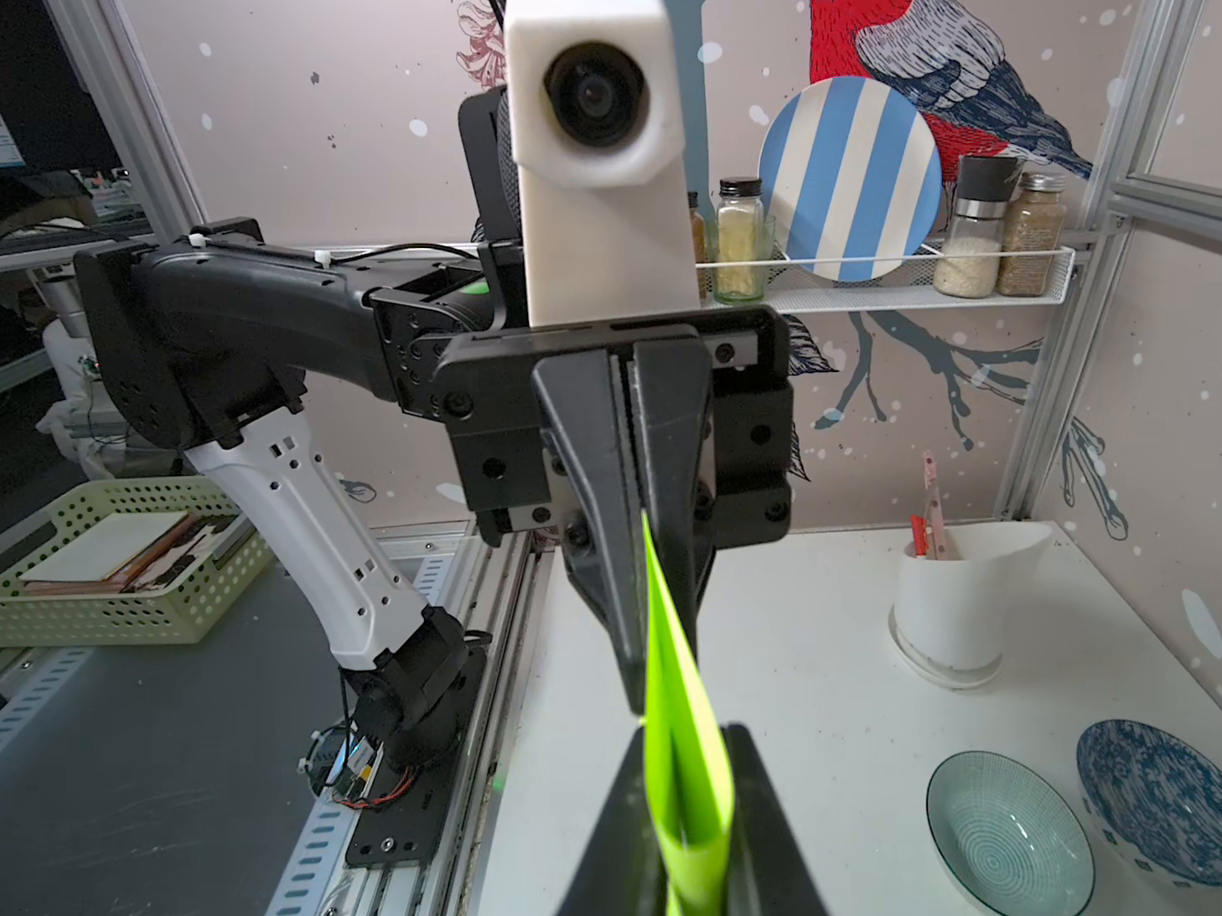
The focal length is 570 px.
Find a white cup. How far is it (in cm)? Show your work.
Location: (948, 614)
Endpoints: (924, 676), (985, 523)
Size in pixels = √((985 − 924)² + (676 − 523)²) = 165 px
True size ≈ 16.4 cm
Distance from the camera = focal length × true size / size in pixels = 570 × 16.4 / 165 = 56.7 cm
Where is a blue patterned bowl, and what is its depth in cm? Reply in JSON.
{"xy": [1172, 814], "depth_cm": 47.0}
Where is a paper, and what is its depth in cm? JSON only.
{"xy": [686, 751], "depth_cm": 7.8}
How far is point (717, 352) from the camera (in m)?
0.170
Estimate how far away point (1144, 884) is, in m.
0.441
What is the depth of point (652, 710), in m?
0.084
